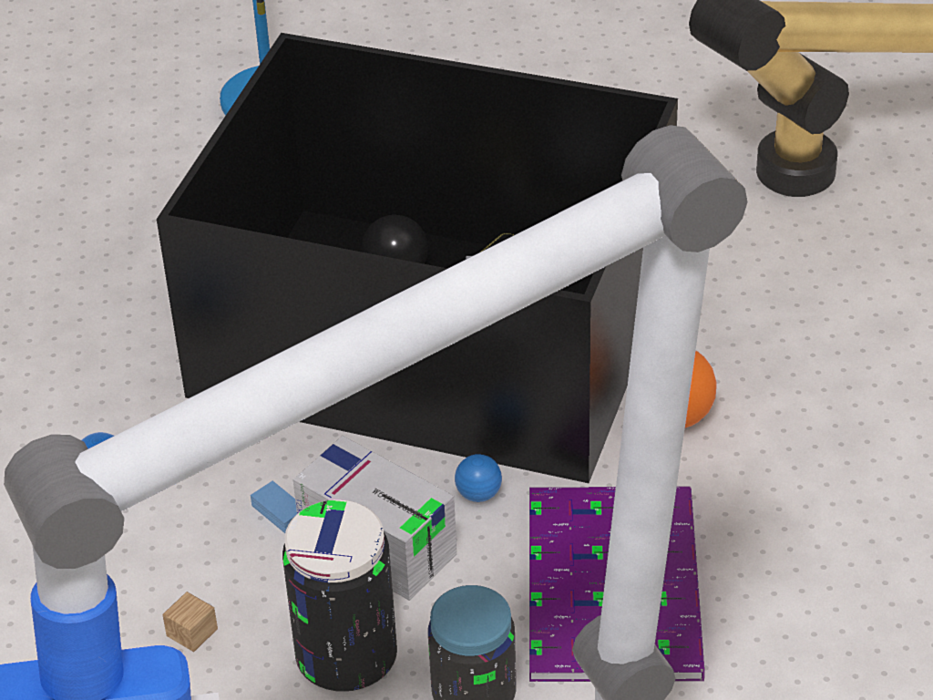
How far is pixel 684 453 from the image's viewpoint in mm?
2041

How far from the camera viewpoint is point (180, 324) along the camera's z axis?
2048mm

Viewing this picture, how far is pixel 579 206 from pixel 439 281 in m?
0.097

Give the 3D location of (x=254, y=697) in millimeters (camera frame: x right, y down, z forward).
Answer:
(-176, 290, 1847)

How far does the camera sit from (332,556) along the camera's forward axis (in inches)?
69.17

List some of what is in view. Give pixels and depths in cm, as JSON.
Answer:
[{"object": "ball", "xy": [477, 478], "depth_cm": 197.4}]

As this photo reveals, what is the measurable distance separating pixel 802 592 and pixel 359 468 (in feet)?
1.305

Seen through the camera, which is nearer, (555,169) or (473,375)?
(473,375)

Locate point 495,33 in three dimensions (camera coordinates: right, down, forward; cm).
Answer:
(3.3, -36.4, 254.6)

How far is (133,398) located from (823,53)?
2.949ft

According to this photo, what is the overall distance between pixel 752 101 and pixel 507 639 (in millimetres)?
875

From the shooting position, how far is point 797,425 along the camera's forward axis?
2063 millimetres

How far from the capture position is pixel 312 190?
7.516 feet

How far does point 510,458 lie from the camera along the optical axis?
2.027 metres

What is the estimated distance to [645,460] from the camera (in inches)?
57.65

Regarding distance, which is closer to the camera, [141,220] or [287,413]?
[287,413]

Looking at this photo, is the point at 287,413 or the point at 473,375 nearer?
the point at 287,413

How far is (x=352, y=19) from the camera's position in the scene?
2.576 m
